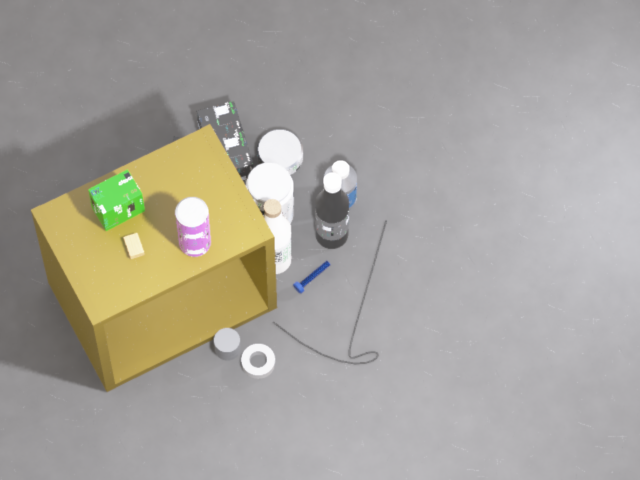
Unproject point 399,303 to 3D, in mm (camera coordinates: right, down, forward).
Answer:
(142, 113, 4837)

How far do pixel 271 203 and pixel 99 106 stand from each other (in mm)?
497

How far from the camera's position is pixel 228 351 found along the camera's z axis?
4756mm

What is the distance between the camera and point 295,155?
491.3 centimetres

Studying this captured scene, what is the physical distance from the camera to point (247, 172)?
489.9cm

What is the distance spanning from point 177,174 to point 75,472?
56.3 cm

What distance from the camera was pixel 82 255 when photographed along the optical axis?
452.2cm

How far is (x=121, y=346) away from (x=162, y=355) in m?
0.075

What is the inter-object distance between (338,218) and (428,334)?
26.7 centimetres

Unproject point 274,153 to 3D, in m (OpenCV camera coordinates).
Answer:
(-0.083, -0.157, 4.914)

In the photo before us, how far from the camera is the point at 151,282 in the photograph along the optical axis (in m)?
4.503

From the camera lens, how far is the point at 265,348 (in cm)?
478.2

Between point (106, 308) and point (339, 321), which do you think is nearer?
point (106, 308)

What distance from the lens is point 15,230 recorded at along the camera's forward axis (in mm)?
4892

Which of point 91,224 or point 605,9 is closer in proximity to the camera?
point 91,224

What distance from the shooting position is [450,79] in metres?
5.013
